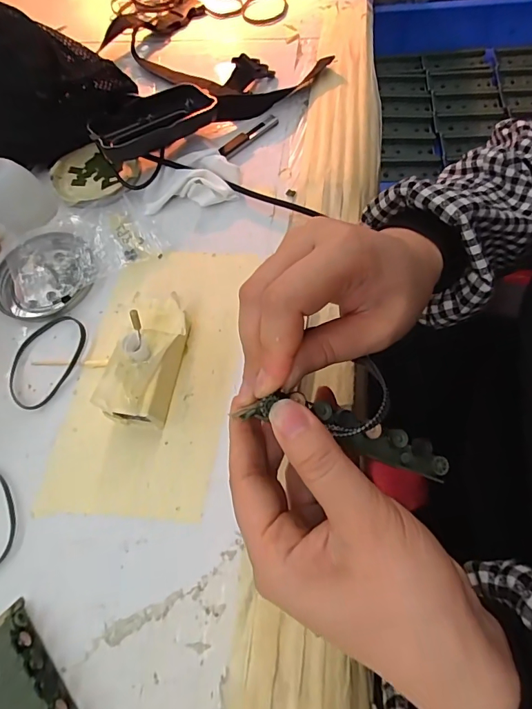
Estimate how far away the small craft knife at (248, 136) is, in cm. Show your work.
Edges: (221, 155), (276, 117)
True size across the line of sight ≈ 6.3 cm
Apparent size = √((276 − 221)² + (155 − 117)²) = 67 px
Focal length ≈ 430 px
Distance from the camera = focal length × true size / apparent size = 430 × 6.3 / 67 = 40.4 cm
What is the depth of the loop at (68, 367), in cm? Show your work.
Edges: (74, 317), (15, 405)
True size across the line of sight ≈ 7.7 cm
Apparent size = √((74 − 15)² + (405 − 317)²) = 106 px
Distance from the camera = focal length × true size / apparent size = 430 × 7.7 / 106 = 31.2 cm
